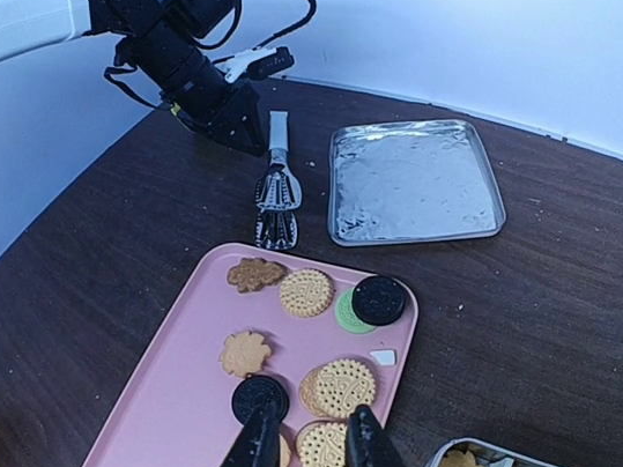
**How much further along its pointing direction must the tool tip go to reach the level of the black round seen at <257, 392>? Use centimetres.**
14.5

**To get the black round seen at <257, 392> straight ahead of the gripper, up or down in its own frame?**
down

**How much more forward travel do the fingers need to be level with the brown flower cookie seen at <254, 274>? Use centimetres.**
25.2

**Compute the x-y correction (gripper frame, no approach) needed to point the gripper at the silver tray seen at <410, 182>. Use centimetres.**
11.6 to the right, then 5.6 down

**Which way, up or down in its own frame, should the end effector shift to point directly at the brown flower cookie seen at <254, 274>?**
down

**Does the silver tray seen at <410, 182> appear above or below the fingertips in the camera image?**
above

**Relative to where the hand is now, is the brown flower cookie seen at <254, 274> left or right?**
left

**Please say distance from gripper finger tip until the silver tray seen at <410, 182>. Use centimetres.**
36.9

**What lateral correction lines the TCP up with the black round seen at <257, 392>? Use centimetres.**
4.0 to the left

